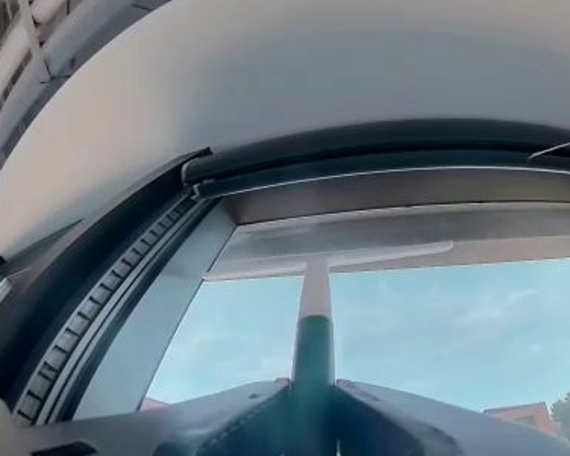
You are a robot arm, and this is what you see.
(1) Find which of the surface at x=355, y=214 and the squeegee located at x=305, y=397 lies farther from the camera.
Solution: the surface at x=355, y=214
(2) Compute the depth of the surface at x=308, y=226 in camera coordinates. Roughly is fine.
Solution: 324mm
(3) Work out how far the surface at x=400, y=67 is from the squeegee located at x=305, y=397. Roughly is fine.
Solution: 384mm
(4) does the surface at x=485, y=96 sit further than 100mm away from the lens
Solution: yes
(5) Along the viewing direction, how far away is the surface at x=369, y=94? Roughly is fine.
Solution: 299mm
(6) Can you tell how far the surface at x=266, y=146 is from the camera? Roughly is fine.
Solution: 273mm
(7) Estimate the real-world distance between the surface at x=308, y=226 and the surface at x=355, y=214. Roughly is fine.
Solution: 68mm
